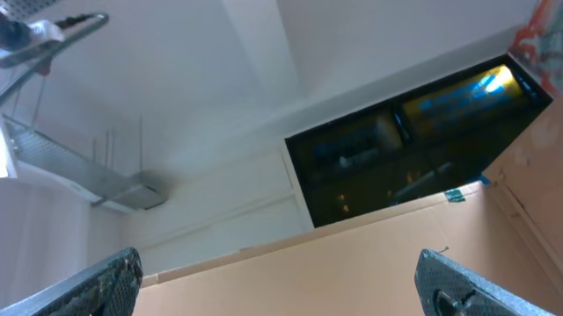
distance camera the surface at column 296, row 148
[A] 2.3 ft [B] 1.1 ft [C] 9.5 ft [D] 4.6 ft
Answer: C
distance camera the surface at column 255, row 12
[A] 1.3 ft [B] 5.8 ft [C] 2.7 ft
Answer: B
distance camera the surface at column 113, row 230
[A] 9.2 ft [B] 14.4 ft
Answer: A
